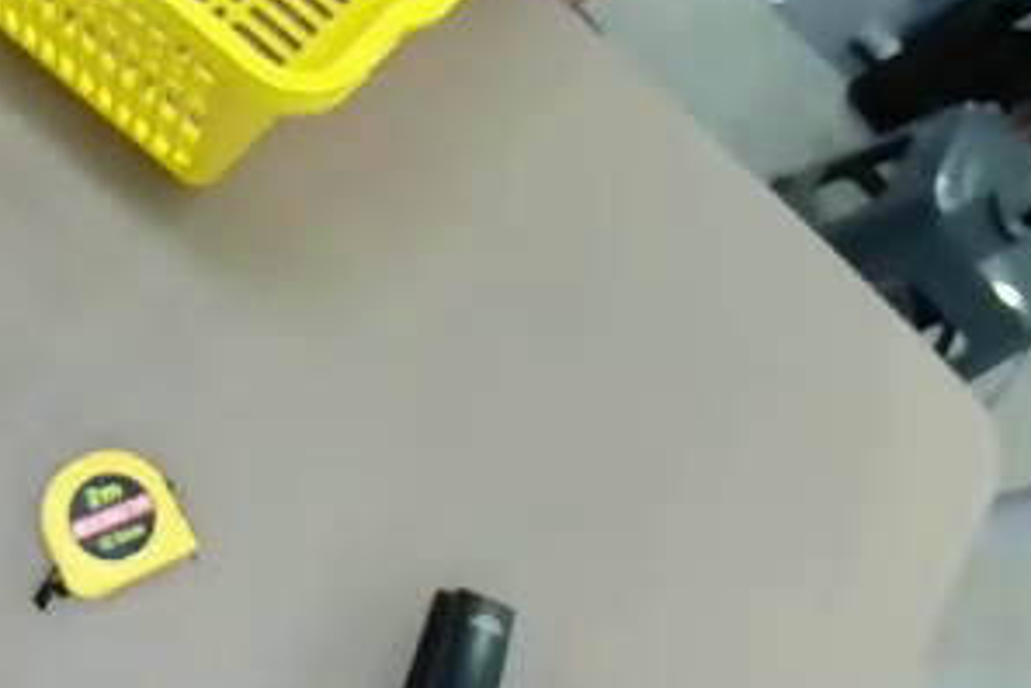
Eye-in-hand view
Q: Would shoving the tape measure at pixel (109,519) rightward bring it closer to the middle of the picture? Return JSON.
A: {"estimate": "yes"}
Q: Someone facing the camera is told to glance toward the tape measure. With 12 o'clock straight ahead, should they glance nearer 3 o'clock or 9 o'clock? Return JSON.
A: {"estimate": "3 o'clock"}
